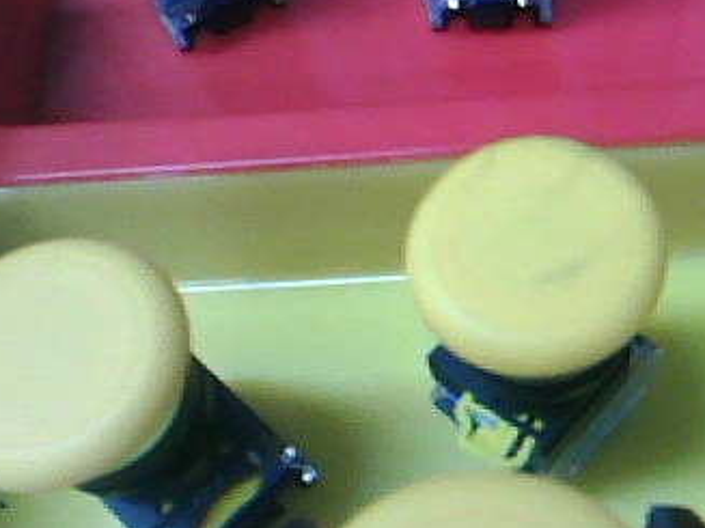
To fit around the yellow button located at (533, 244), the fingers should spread 37 mm.
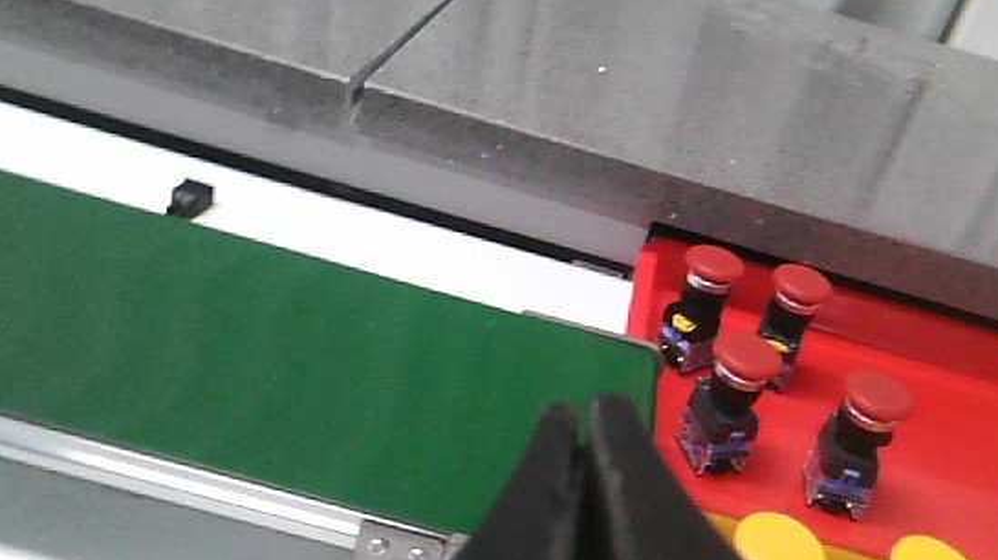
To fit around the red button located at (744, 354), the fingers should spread 35 mm.
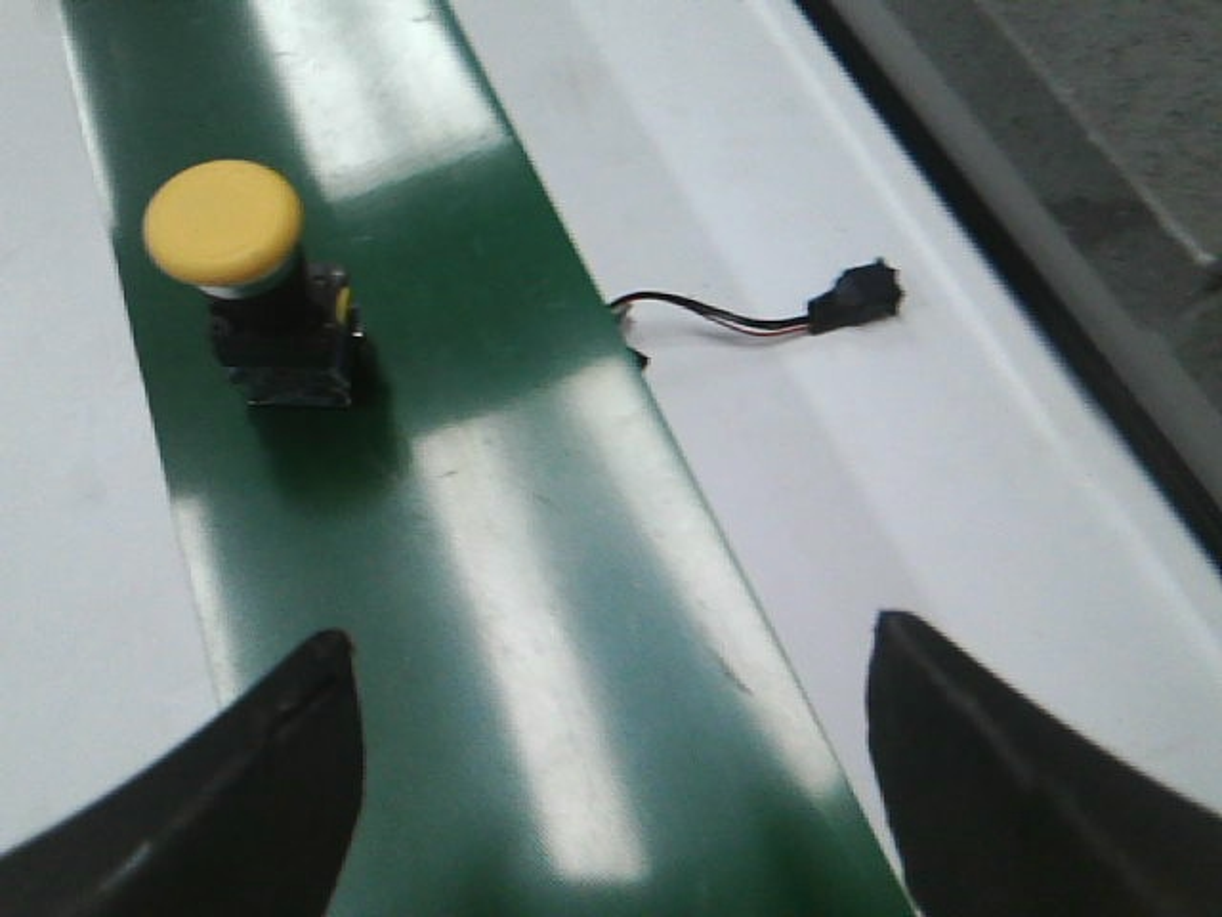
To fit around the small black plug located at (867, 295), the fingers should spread 22 mm.
